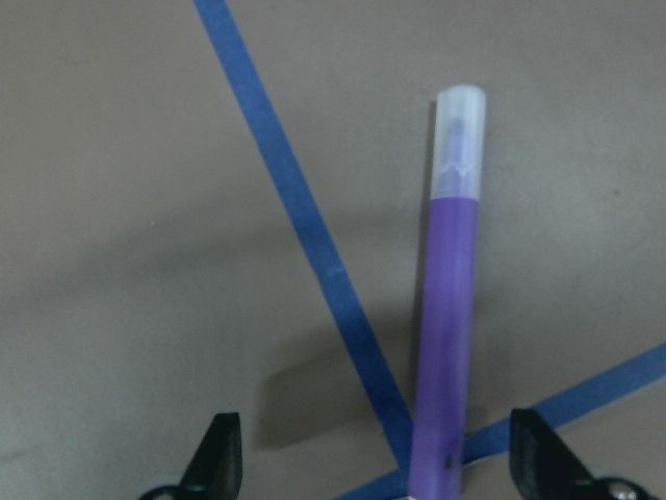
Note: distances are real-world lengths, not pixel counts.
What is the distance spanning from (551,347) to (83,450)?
0.512 ft

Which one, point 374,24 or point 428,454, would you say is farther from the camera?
point 374,24

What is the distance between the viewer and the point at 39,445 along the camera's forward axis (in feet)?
0.51

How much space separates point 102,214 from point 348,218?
82 millimetres

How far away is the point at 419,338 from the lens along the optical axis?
15.9cm

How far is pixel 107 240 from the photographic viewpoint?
0.16 meters

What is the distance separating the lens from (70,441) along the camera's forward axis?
0.16 m

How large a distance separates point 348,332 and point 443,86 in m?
0.09

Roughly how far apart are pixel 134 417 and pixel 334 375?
6.6cm

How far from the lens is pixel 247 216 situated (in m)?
0.16

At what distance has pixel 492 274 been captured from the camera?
0.16 m

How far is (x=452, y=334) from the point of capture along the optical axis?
0.15 metres

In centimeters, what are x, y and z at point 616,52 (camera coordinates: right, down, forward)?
(9.7, -6.9, 16.5)

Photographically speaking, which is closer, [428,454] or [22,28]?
[428,454]

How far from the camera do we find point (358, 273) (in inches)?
6.30

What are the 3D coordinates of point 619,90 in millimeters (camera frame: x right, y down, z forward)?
(97, -55, 165)

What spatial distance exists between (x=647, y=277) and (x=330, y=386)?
4.38 inches

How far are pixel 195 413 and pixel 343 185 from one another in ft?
0.29

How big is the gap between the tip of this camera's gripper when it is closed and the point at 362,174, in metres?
0.08

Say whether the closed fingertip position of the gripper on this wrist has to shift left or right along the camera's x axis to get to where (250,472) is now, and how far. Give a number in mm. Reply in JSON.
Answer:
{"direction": "left", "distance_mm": 40}

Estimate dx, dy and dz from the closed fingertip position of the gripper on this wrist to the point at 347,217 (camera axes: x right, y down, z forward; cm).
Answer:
(-0.9, -6.9, 0.1)

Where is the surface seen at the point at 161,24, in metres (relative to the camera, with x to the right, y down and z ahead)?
(-0.060, -0.078, 0.166)

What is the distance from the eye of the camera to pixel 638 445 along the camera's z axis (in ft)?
0.51
